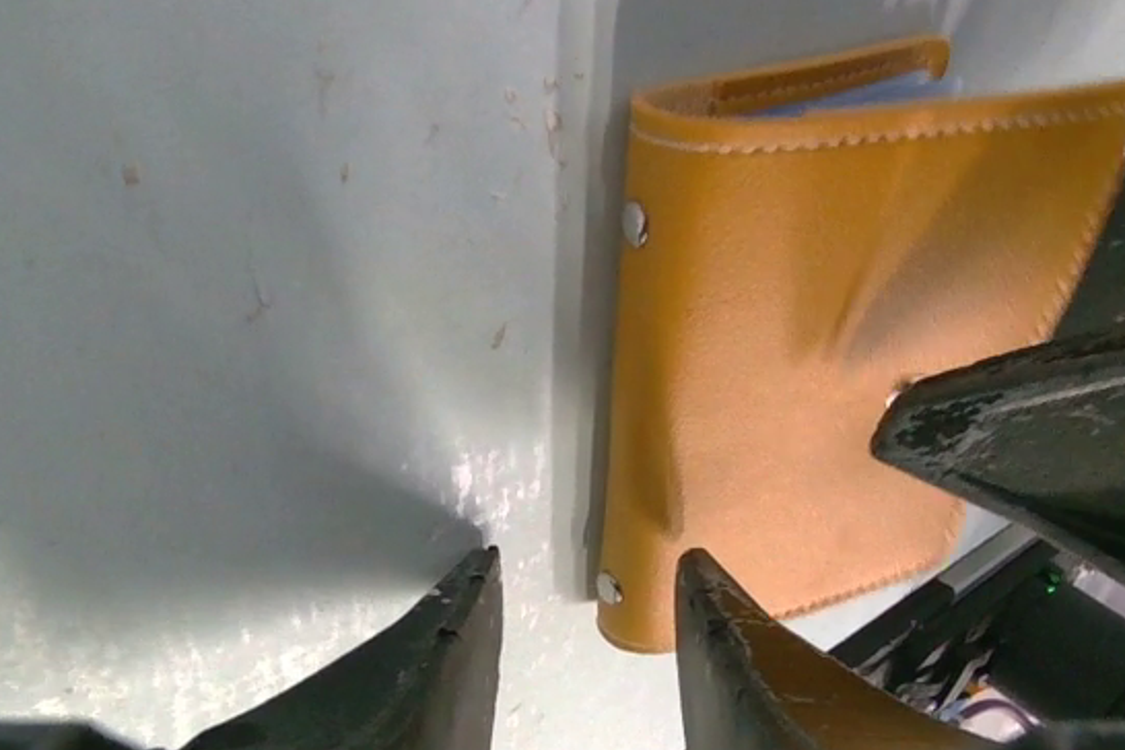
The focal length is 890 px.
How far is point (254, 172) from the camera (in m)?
0.091
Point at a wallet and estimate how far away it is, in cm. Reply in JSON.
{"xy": [862, 213], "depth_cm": 12.4}
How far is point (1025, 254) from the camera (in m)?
0.141
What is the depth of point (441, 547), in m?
0.142
